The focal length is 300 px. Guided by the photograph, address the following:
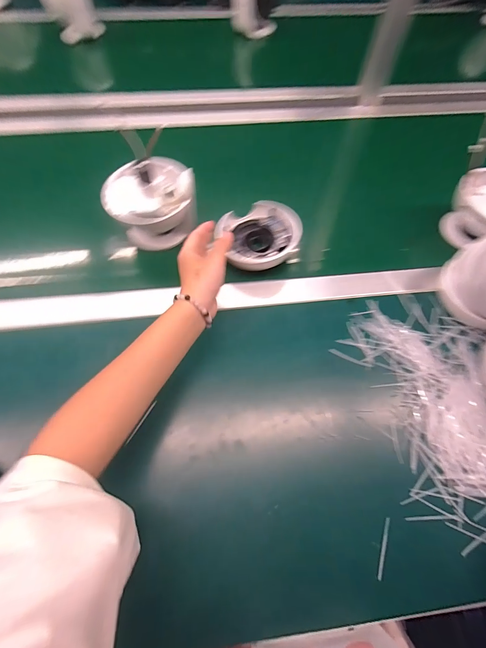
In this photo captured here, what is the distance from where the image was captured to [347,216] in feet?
3.179

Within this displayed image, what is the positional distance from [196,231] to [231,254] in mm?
82

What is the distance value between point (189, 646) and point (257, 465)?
6.10 inches

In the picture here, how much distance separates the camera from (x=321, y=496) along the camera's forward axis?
12.91 inches

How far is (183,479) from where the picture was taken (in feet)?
1.067

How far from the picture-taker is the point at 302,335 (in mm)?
420

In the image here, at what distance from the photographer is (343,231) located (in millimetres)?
993

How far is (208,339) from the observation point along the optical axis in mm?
418

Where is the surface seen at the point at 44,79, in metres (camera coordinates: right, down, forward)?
(-0.704, -0.867, 1.075)

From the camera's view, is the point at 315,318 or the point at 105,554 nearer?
the point at 105,554

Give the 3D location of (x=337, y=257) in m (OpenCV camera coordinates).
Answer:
(0.325, -0.227, 1.040)

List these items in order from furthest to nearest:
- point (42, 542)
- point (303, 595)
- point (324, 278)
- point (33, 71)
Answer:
point (33, 71) > point (324, 278) > point (303, 595) > point (42, 542)

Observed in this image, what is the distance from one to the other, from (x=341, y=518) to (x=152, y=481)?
0.667 ft

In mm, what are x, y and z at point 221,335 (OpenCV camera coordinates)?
(-30, 17, 422)

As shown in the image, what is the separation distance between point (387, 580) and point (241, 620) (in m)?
0.145

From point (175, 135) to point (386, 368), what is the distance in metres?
0.788

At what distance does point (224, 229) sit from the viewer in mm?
455

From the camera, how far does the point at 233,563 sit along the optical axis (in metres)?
0.299

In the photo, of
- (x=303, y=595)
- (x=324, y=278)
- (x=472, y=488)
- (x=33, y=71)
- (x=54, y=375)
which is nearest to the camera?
(x=303, y=595)

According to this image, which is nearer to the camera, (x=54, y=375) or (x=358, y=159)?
(x=54, y=375)

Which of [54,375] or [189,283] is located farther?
[54,375]

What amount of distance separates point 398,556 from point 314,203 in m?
0.911

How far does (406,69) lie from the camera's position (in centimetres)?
115.0
